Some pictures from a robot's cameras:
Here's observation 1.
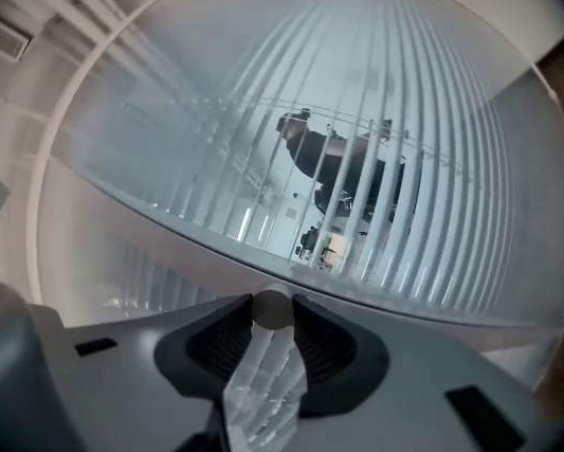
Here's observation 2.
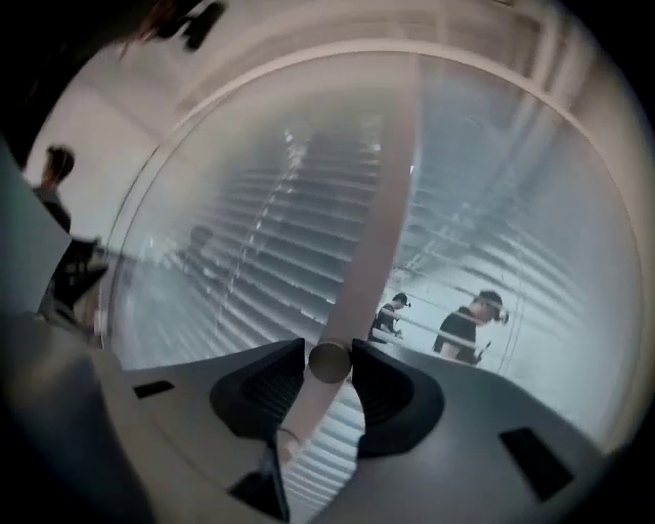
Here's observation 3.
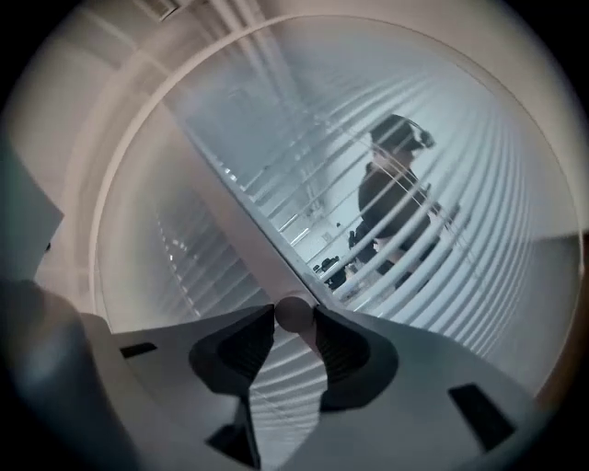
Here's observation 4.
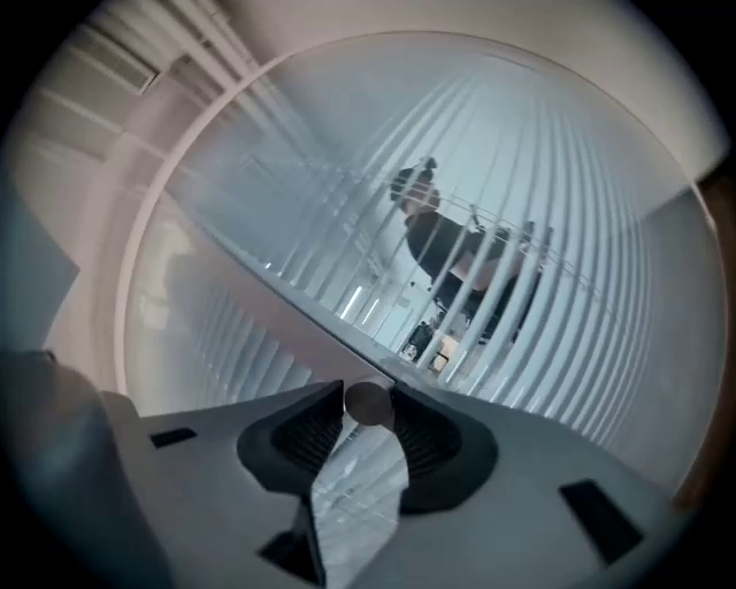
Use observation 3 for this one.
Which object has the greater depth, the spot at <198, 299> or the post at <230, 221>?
spot at <198, 299>
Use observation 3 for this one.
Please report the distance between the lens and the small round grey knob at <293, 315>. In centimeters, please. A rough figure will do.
10
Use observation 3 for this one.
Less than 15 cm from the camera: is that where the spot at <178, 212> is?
no
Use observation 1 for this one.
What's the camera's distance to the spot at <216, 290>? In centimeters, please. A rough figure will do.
13
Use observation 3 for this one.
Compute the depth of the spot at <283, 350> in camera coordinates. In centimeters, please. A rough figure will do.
12
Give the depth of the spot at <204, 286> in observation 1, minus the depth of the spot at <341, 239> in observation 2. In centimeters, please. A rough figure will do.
-3
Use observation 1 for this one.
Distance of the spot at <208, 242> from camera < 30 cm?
yes
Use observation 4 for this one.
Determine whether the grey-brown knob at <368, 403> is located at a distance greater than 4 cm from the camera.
yes
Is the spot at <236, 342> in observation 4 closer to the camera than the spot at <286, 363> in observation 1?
no
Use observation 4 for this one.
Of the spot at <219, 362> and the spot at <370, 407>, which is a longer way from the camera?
spot at <219, 362>
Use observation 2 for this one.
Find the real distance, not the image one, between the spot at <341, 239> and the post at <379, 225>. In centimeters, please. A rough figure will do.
4
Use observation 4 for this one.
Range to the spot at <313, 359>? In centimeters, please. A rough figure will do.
13
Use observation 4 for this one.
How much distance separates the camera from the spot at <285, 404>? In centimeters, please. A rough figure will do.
7
